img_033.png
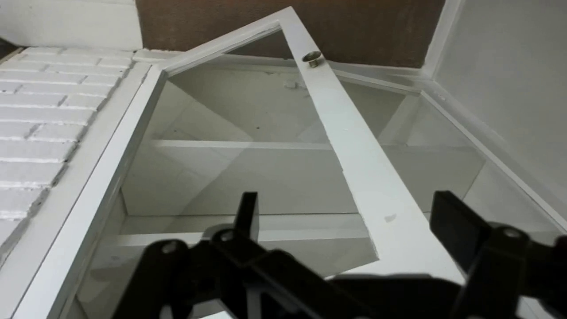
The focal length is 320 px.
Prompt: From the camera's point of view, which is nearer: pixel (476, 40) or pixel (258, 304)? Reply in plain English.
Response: pixel (258, 304)

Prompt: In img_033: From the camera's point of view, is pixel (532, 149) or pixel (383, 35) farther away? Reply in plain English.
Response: Pixel (383, 35) is deeper.

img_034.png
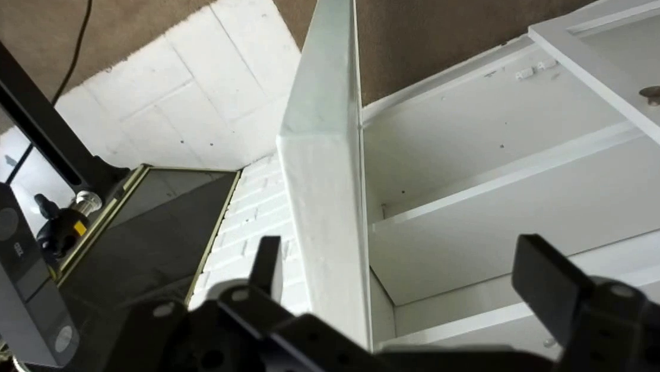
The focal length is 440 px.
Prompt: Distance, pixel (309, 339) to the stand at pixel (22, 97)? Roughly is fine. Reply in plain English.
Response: About 333 millimeters.

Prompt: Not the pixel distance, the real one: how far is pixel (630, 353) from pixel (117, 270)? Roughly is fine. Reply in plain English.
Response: Around 1341 millimeters.

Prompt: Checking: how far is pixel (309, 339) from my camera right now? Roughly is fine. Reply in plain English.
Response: Maybe 90 millimeters.

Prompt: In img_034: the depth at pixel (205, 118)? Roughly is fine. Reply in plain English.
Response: Approximately 1432 millimeters.

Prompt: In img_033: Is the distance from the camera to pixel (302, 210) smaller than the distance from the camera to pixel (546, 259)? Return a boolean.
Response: false

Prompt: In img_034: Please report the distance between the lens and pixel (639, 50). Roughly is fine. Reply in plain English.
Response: It's roughly 1048 millimeters from the lens.

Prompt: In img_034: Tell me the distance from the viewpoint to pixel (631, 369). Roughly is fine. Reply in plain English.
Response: Pixel (631, 369) sits about 83 millimeters away.

